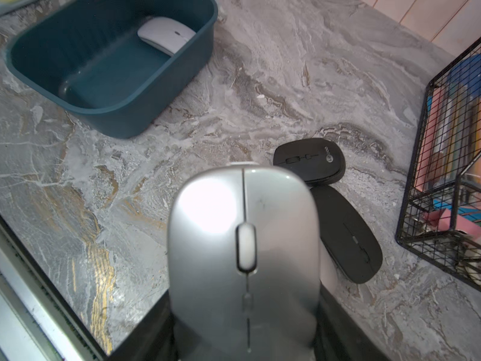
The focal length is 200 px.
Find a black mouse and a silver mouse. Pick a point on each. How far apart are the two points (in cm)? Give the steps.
Black mouse: pixel (313, 157), depth ≈ 25.5 cm
Silver mouse: pixel (245, 237), depth ≈ 6.8 cm
Difference in the image plane ≈ 9.3 cm
Depth difference = 25.5 - 6.8 = 18.7 cm
Distance = sqrt(difference in the image plane^2 + depth difference^2) = sqrt(9.3^2 + 18.7^2) = 20.9 cm
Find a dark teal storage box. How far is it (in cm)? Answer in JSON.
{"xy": [80, 57], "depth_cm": 29.0}
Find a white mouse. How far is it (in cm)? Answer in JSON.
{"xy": [164, 33], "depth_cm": 31.3}
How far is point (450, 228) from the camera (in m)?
0.192
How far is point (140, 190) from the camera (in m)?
0.246
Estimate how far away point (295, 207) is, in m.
0.072
